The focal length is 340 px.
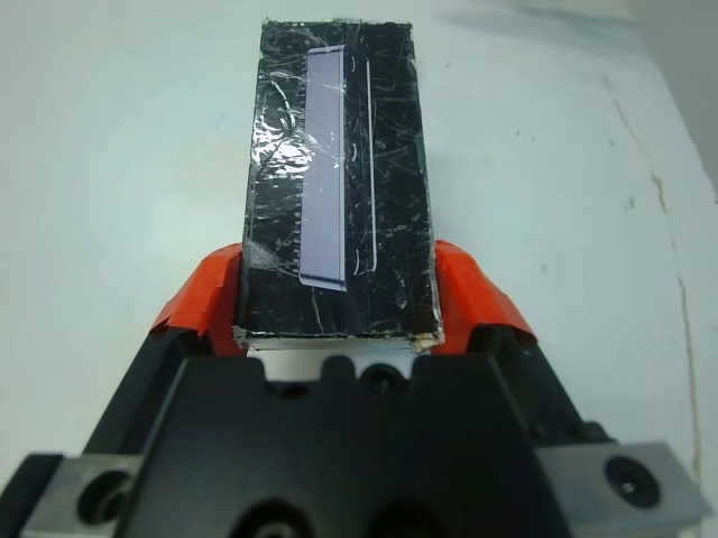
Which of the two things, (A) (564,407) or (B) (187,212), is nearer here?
(A) (564,407)

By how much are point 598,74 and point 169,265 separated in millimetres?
314

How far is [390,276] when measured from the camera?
10.3 cm

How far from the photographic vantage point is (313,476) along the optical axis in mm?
43

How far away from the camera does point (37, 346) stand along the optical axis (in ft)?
0.418

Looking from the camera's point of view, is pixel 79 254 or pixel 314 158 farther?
pixel 79 254

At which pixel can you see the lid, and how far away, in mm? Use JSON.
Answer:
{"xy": [337, 192], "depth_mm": 111}

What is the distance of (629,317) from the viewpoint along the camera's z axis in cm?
15.3

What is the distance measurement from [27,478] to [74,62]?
253 millimetres

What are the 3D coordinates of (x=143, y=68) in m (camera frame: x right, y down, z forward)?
(-0.120, -0.131, 0.204)

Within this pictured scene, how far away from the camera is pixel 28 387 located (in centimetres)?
12.1

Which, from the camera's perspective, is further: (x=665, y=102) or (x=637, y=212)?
(x=665, y=102)

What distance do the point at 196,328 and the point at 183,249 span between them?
0.278 feet

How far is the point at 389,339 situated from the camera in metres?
0.098

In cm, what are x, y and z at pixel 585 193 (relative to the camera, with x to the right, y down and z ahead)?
(13.6, -5.0, 18.6)

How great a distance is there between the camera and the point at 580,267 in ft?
0.536

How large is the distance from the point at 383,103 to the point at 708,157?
239 millimetres

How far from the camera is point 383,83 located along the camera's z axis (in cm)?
12.4
